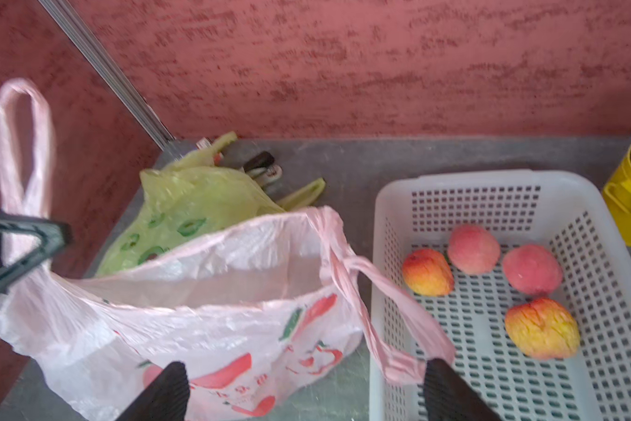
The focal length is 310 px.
how far forward along the approach axis is the orange peach relative to the finger tips
Report lengths in inches.
10.8 in.
How big is the sideways gap from the hand to the white basket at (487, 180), and which way? Report lengths in inches.
Right 10.0 in.
The white basket: still ahead of the fingertips after they advance 30 in in the direction they face?
No.
How far do the fingertips need to slide left or right to match up with the orange peach? Report lengths in inches.
Right 6.6 in.
